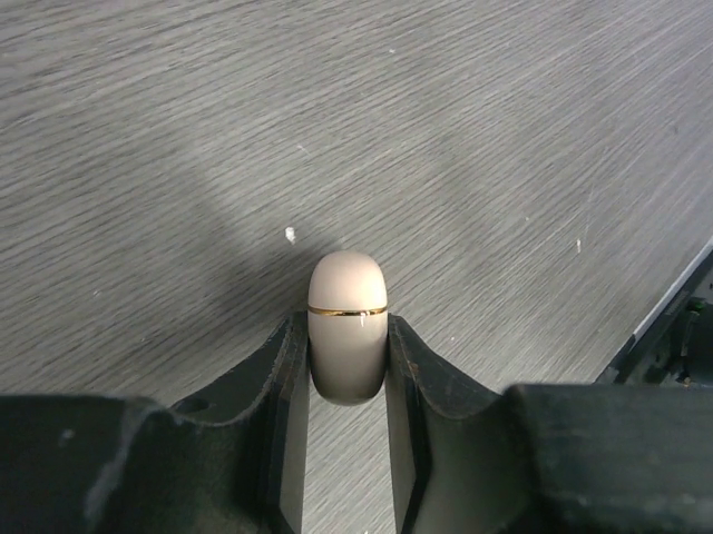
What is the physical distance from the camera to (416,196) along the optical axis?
0.182 metres

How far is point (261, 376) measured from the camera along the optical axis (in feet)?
0.291

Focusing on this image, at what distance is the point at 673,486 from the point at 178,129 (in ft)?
0.443

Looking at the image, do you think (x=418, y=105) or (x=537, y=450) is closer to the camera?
(x=537, y=450)

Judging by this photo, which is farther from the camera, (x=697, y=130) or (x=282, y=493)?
(x=697, y=130)

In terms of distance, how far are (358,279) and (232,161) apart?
0.058m

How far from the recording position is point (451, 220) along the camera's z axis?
19.5 centimetres

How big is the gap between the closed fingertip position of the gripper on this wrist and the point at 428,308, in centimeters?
5.5

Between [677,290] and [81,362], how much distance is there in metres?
0.402

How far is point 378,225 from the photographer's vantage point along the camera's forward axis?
0.172m

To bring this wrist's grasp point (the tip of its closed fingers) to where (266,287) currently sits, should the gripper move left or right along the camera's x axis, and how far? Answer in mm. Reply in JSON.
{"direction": "left", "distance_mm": 28}

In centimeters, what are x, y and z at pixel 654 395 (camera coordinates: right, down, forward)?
(2.4, 1.0, 3.5)

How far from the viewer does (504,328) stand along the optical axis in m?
0.225

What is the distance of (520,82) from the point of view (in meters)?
0.210

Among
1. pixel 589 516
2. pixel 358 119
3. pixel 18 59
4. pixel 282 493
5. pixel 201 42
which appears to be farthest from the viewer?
pixel 358 119

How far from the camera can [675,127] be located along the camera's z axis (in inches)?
12.22

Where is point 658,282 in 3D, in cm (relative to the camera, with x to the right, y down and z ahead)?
(22.5, 0.9, 32.4)

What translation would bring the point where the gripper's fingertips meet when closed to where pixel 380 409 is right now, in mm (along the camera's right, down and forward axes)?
(13, 41, 35)

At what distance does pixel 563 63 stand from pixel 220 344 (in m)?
0.219

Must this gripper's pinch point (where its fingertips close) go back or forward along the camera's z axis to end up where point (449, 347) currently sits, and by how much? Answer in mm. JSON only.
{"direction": "forward", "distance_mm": 54}

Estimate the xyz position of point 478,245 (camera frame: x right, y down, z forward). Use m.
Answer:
(0.057, -0.011, 0.206)

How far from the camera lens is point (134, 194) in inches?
4.85

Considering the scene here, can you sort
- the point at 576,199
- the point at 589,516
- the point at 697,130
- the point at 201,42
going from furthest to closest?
the point at 697,130
the point at 576,199
the point at 201,42
the point at 589,516

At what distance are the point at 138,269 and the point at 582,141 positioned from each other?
0.236 m

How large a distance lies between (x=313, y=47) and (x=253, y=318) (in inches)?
3.73

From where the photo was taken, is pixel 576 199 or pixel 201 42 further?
pixel 576 199

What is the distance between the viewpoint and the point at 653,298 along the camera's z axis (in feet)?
1.057
